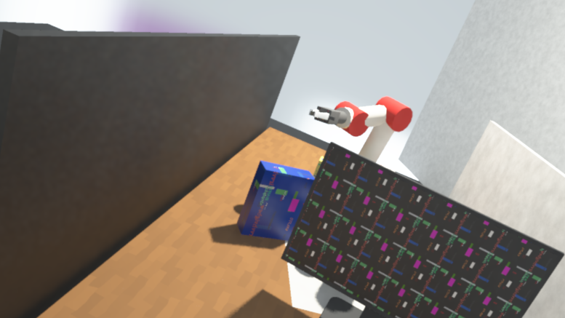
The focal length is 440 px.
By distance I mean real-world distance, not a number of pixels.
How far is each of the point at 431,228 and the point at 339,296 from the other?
1.157 feet

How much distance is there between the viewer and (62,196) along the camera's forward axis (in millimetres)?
721

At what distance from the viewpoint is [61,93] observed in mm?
612

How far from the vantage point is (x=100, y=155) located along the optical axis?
784mm

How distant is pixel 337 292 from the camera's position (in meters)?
1.158

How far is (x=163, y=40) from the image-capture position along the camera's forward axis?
0.834 m

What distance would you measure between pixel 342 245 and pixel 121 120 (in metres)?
0.536

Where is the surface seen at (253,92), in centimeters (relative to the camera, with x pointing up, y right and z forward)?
(25.7, -11.1, 172.2)

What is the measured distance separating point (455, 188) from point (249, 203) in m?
1.377

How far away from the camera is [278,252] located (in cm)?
123.7

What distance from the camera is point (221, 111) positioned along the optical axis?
4.606 ft

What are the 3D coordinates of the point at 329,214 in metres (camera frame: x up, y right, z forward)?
(-0.125, 0.105, 0.998)

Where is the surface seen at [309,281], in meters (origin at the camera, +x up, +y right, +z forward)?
(-0.321, 0.071, 1.162)

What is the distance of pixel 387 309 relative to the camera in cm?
98.7

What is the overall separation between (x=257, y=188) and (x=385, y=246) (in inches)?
15.97

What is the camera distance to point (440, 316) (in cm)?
94.4
